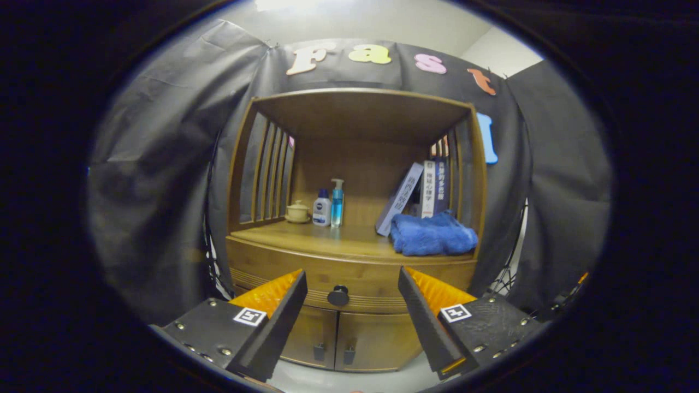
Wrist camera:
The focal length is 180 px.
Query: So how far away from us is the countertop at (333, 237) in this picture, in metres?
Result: 0.439
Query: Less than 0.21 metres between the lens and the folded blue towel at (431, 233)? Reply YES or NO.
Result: NO.
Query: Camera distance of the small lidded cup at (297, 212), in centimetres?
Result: 58.4
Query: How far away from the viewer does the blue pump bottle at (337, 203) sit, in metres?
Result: 0.612
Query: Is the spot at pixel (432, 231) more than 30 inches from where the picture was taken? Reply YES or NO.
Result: NO.
